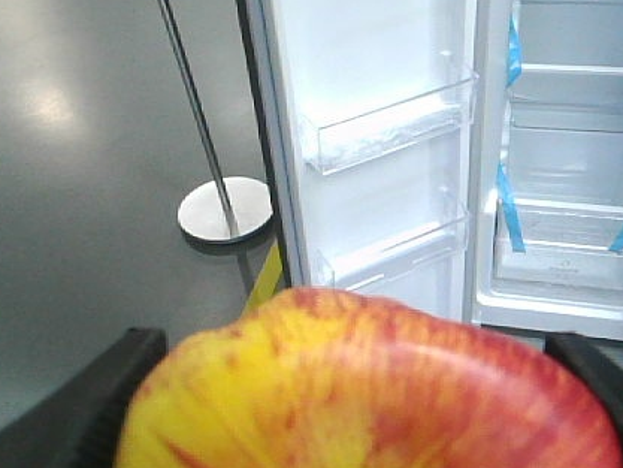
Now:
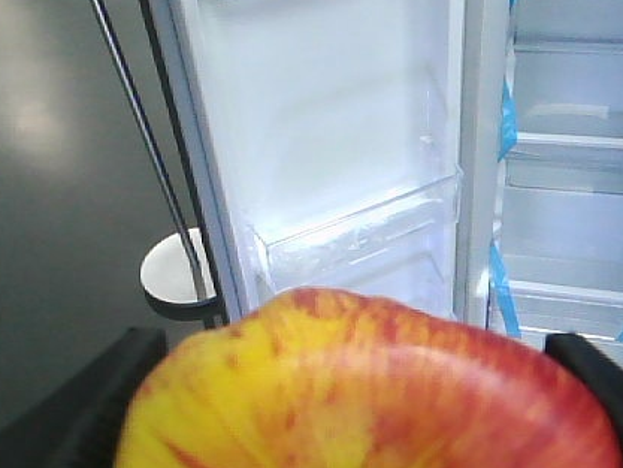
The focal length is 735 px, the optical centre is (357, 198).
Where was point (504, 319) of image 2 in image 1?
[510, 234]
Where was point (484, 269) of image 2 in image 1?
[493, 189]
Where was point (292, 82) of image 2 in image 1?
out of view
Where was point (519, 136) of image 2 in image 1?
[523, 67]
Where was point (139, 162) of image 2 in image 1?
[167, 124]
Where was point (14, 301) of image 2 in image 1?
[60, 243]
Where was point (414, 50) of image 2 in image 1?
out of view
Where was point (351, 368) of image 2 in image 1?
moved
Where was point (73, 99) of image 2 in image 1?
[101, 70]
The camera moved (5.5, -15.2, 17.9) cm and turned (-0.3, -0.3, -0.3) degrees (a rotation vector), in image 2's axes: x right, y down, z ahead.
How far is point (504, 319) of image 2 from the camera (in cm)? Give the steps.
In image 1: (510, 234)
Lens distortion: small
Corrected for the turn = (510, 234) rotated by (0.3, 0.3, 0.3) degrees = (514, 231)
Parallax in y = 231 - 319 = -88 px
Pixels from centre = 231 - 198 = 33 px
Depth = (focal length * move down - pixels from centre * move ahead) / parallax = (735 * (-15.2) - 33 * 17.9) / (-88) = (-11172 - 590.7) / (-88) = -11762.7 / (-88) = 133.7 cm
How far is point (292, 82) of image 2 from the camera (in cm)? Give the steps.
In image 1: out of view, so can't triangulate
Estimated depth: about 82.1 cm
